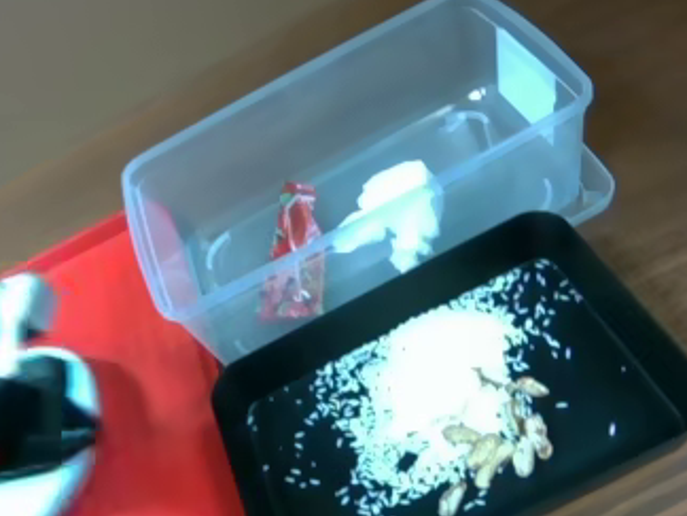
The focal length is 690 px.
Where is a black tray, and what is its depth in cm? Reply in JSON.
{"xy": [652, 389], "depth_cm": 41.1}
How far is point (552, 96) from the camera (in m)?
0.478
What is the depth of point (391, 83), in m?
0.561
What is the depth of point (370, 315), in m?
0.486
